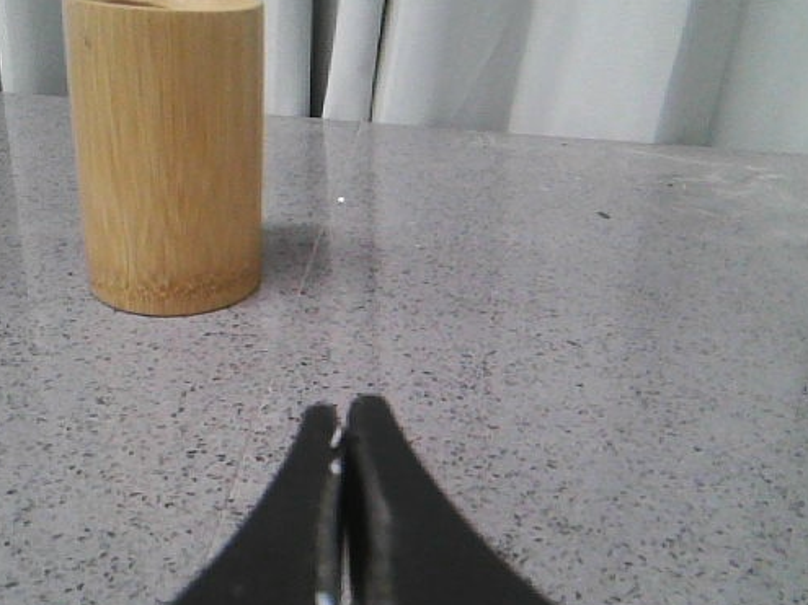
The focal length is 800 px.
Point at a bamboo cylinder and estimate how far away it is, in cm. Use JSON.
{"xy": [162, 57], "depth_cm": 29.3}
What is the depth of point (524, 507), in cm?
24.6
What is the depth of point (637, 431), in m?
0.286
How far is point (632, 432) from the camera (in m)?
0.285
